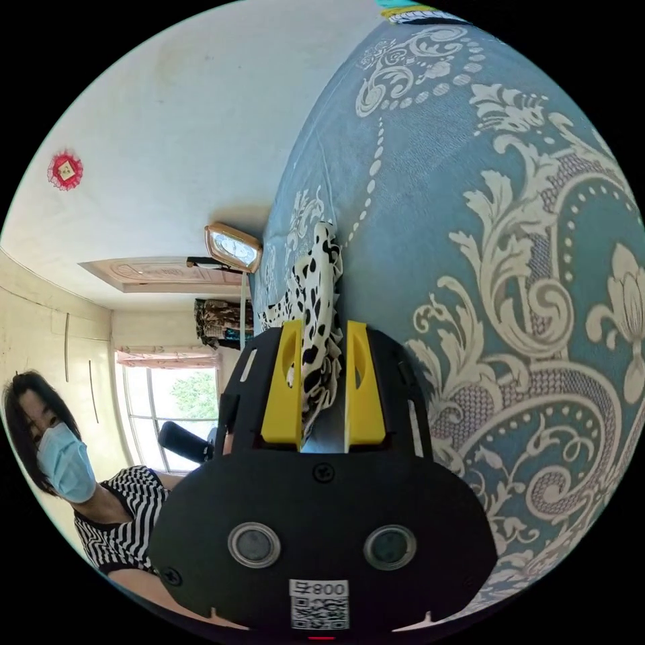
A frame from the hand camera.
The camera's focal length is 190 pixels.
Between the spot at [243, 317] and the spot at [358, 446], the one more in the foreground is the spot at [358, 446].
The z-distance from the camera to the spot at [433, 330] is 11 cm.
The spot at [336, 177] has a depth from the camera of 23 cm.
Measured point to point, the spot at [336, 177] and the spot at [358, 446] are 32 cm apart.
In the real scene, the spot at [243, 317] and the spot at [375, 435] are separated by 132 cm, point to point.
